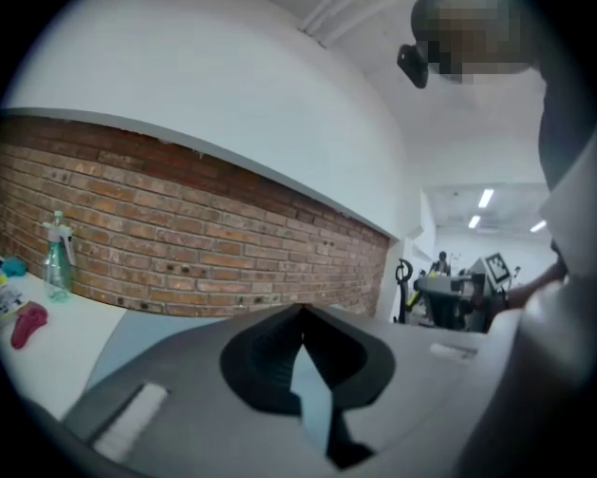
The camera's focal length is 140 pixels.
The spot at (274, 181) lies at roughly 0.66m from the camera.
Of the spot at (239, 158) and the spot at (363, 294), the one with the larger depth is the spot at (363, 294).
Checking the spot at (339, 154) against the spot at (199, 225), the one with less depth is the spot at (199, 225).
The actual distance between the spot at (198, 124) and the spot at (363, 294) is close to 1.63m.
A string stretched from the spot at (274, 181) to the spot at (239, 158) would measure 0.23m.
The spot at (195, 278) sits 0.49m from the camera.
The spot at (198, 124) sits 0.33m from the camera.
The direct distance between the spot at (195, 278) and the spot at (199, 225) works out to 0.21m.
